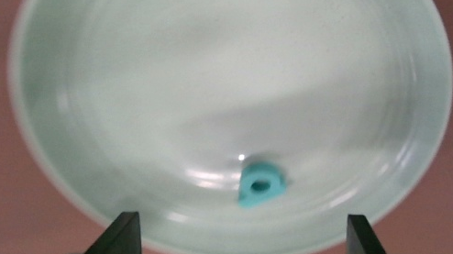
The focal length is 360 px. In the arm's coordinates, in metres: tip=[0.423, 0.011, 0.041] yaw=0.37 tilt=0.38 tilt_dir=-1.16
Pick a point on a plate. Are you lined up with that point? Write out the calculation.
Plate: at (215, 31)
Where the gripper would land: (248, 161)
Offset right in the picture ≈ -0.012 m
Offset up in the picture ≈ 0.078 m
Picture right, in the arm's axes = (cos(yaw), sin(yaw)) = (cos(0.37), sin(0.37)) = (0.932, 0.362)
Picture up, in the arm's axes = (-sin(yaw), cos(yaw)) = (-0.362, 0.932)
Move = offset right × picture right + offset up × picture up = -0.012 × (0.932, 0.362) + 0.078 × (-0.362, 0.932) = (-0.039, 0.068) m
Target = tip + move = (0.423, 0.011) + (-0.039, 0.068) = (0.384, 0.079) m
Distance to move = √((-0.039)² + 0.068²) = 0.078 m
Lined up (within 0.02 m)? 0.078 ≥ 0.02, so no
